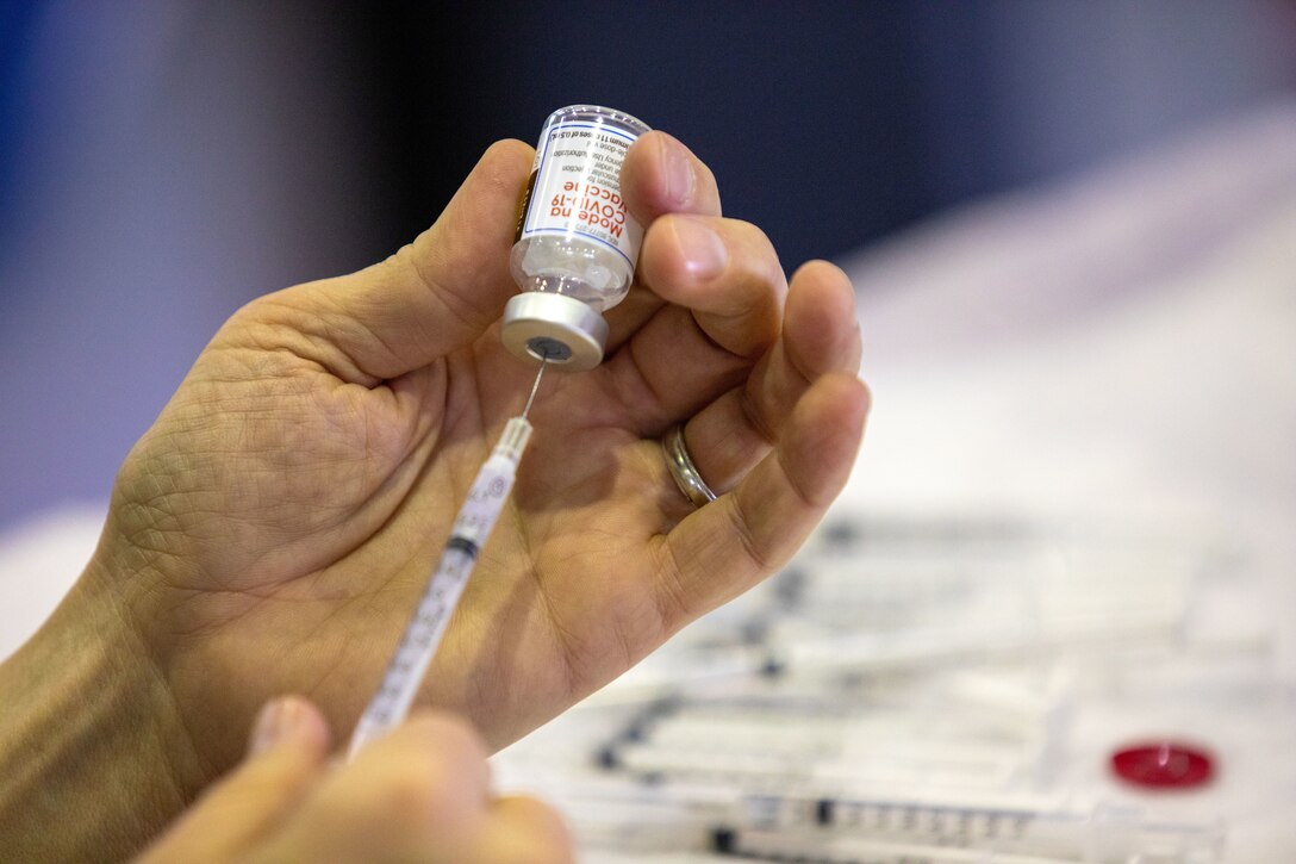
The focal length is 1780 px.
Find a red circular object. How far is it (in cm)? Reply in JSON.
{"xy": [1163, 764], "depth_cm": 41.0}
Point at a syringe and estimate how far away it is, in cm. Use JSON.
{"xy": [444, 583], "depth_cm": 31.0}
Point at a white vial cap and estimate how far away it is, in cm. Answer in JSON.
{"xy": [554, 331], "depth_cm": 33.2}
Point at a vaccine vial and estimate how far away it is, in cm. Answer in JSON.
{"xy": [573, 240], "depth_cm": 33.3}
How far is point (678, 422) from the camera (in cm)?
37.8
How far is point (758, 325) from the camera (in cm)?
35.4
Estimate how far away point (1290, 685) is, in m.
0.454
